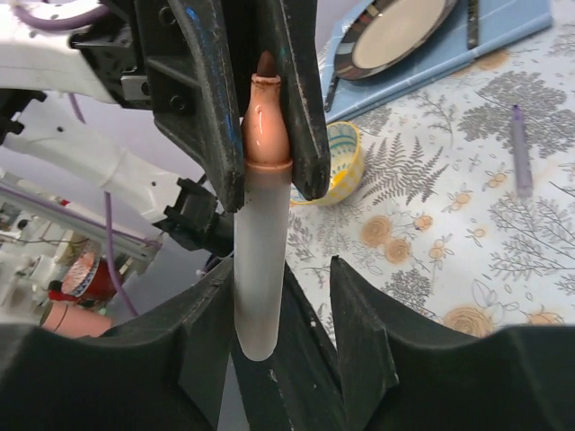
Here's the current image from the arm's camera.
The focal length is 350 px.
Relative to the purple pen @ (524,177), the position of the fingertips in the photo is lower.
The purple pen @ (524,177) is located 26 centimeters from the end effector's fingertips.
